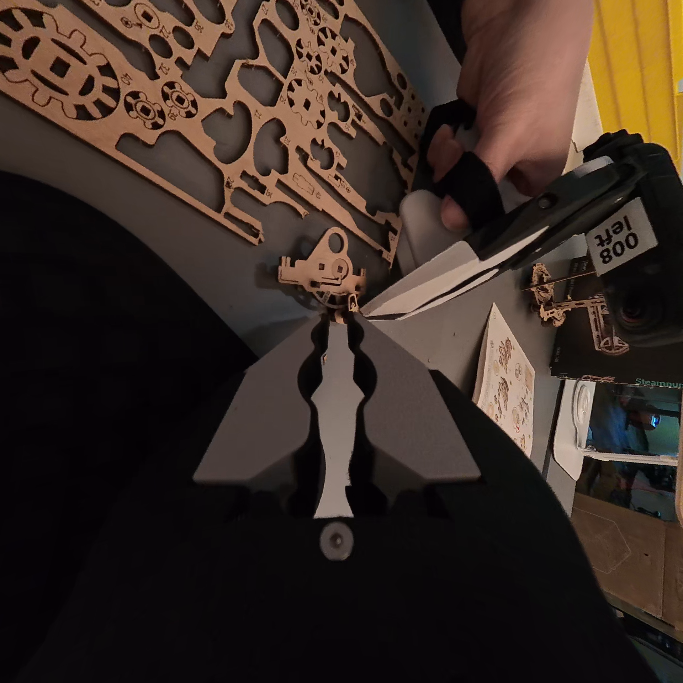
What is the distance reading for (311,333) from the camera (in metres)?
0.117

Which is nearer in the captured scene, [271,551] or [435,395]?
[271,551]

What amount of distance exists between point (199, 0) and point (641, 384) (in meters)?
0.483

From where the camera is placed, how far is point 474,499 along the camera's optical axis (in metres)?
0.060

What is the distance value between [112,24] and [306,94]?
0.082m

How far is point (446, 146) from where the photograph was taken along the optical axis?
17.5 cm

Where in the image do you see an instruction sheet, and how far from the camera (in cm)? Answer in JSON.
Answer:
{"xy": [506, 388], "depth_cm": 29.0}

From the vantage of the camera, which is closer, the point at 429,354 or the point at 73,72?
the point at 73,72

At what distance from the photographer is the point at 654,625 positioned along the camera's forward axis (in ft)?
5.469

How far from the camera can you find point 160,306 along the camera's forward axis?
0.324 feet

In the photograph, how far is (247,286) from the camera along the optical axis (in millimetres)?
137

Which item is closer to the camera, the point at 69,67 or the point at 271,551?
the point at 271,551

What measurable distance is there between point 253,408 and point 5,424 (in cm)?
6.5

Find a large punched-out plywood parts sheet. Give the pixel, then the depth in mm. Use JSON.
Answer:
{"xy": [221, 111], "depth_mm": 127}

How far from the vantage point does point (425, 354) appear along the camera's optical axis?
22.3 cm

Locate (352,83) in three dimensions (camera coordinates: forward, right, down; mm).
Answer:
(169, 7, -152)

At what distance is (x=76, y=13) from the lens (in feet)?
0.323

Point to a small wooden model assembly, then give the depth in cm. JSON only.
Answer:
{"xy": [318, 273], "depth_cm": 14.9}

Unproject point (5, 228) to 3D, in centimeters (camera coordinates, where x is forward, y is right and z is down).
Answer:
(7.6, -9.0, -3.0)

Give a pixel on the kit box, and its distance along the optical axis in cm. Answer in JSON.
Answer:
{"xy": [591, 332], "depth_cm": 37.9}

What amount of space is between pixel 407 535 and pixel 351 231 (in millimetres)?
157
